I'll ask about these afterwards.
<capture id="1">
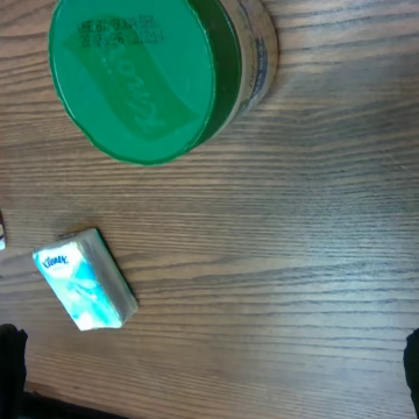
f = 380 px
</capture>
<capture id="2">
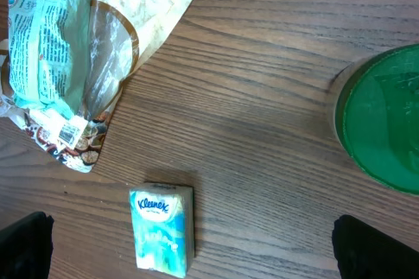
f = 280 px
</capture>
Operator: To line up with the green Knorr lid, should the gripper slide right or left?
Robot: right
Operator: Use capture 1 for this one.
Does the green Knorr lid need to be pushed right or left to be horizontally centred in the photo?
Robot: right
